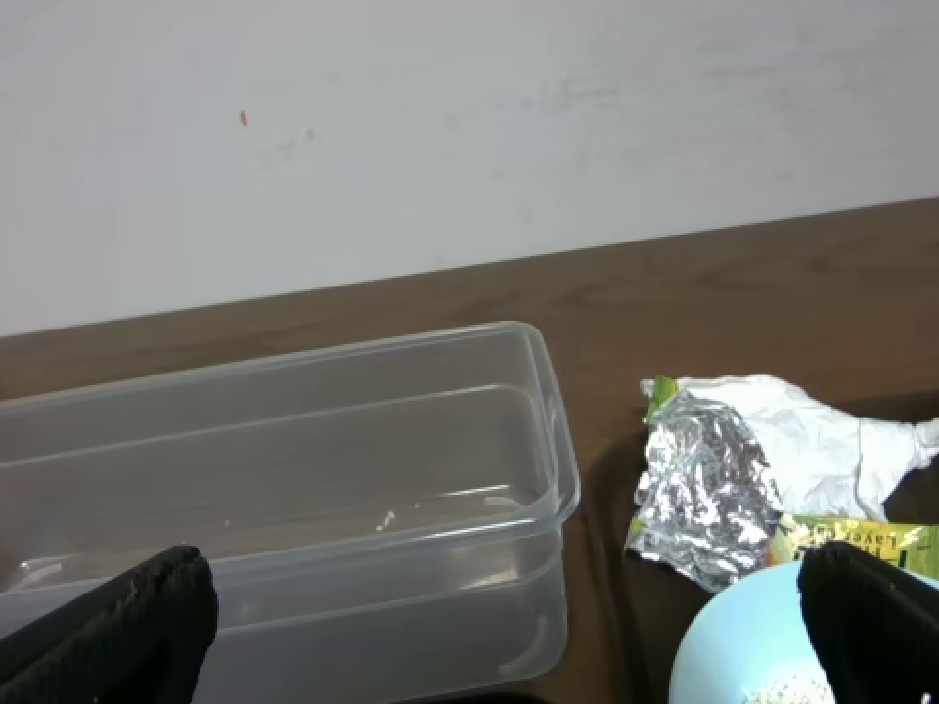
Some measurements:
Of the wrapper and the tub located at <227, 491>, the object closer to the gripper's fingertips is the wrapper.
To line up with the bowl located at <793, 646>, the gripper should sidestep right.
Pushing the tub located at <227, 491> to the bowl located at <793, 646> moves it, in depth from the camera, closer
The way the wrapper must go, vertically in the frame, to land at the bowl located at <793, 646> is down.
